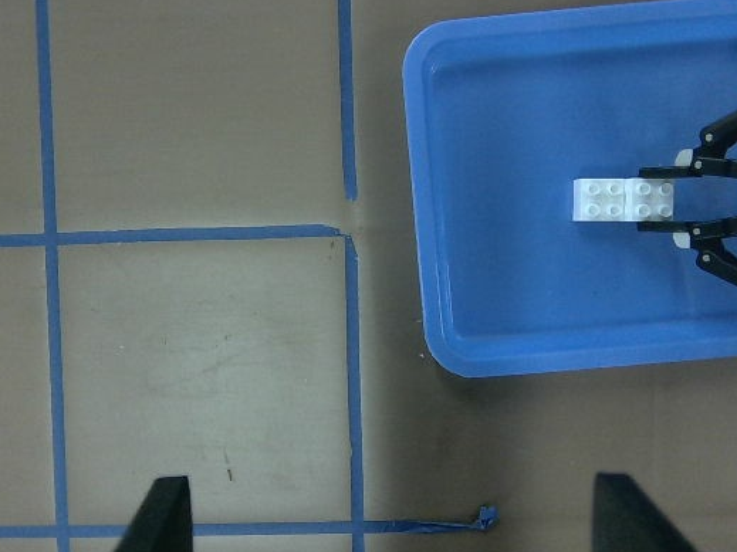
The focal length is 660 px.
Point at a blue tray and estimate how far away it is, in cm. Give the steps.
Position in the image: (528, 104)
Endpoints: (591, 9), (620, 363)
Size in the image = √((620 - 591)² + (363 - 9)²) = 355 px
True size ≈ 26.2 cm
Depth = focal length · true size / size in the image = 660 · 26.2 / 355 = 48.7 cm
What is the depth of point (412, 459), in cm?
52.7
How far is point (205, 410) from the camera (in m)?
0.530
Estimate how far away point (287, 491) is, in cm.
53.1
